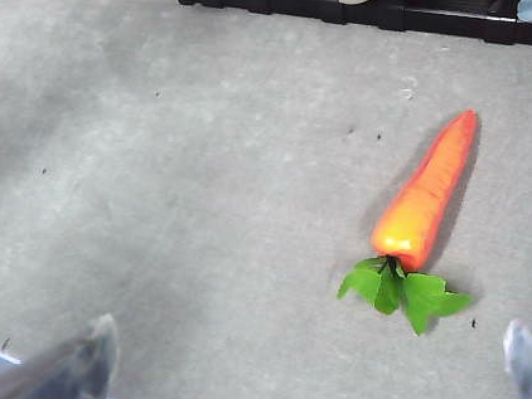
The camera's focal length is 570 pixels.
Operator: L/R offset to the carrot at pixel column 422, row 194 from the tips in centimeters?
Robot: Right 7.2 cm.
Operator: What is the forward (approach-axis) distance from the jaw tips to the carrot at pixel column 422, row 194 in centimeters?
Robot: ~24.7 cm.
